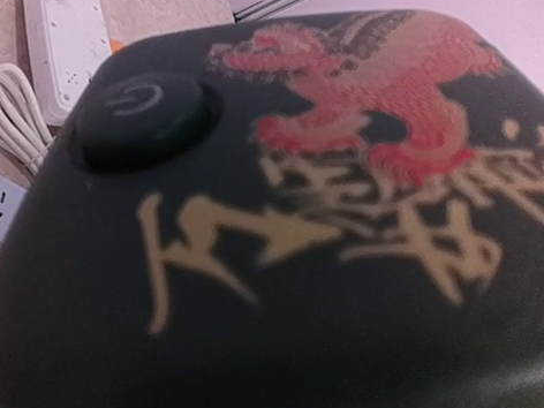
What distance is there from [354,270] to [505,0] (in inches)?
34.80

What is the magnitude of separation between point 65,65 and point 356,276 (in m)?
0.316

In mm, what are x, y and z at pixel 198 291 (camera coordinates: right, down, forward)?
(-7, 8, 38)

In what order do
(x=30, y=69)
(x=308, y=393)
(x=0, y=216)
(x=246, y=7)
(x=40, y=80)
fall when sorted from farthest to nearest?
1. (x=246, y=7)
2. (x=30, y=69)
3. (x=40, y=80)
4. (x=0, y=216)
5. (x=308, y=393)

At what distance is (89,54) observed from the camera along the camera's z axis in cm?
30.8

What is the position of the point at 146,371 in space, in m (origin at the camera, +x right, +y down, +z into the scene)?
(-0.012, 0.016, 0.035)

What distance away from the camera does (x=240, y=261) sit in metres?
0.040

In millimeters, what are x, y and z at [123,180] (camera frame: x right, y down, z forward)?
(-18, -3, 47)

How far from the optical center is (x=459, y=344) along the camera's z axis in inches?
1.31

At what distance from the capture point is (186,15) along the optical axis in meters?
0.604

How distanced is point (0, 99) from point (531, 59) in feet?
2.762

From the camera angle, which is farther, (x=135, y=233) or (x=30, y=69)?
(x=30, y=69)

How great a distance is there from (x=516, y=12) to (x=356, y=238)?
87.4cm

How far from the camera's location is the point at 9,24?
0.943 feet

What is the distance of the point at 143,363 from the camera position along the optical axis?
0.116ft

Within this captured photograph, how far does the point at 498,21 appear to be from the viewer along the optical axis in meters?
0.672

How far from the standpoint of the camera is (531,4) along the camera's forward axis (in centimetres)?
63.9

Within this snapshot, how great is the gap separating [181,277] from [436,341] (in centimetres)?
2.5

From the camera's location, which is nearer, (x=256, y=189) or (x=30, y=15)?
(x=256, y=189)

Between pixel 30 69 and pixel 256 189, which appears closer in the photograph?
pixel 256 189

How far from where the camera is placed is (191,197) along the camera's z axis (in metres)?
0.044

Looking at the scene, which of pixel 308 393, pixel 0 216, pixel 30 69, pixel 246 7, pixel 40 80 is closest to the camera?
pixel 308 393
